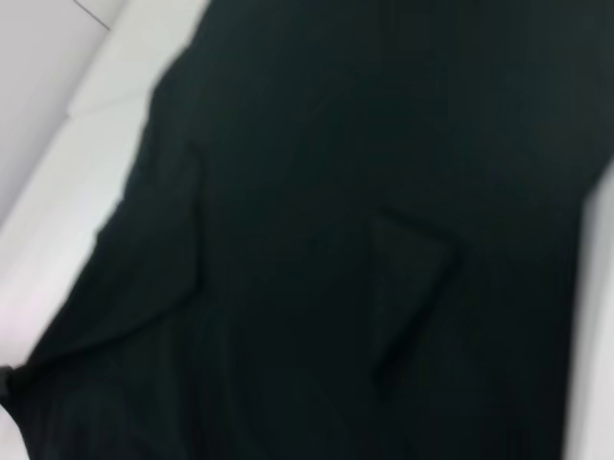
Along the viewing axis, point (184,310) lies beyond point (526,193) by 5 inches.
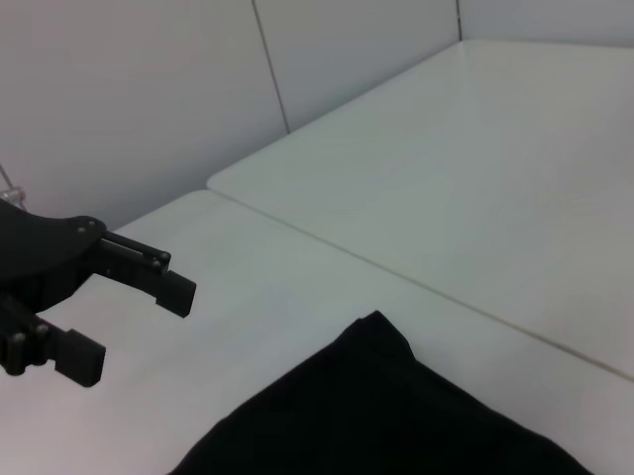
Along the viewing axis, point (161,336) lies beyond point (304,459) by 6 inches.
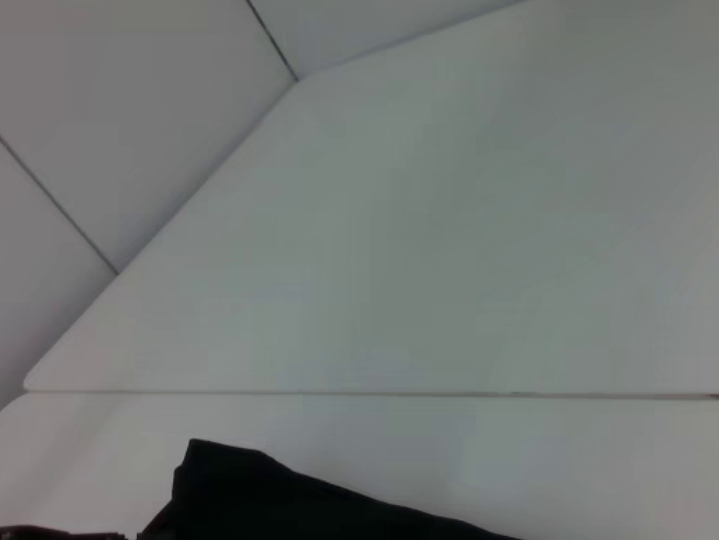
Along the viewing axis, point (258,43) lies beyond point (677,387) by 29 inches.
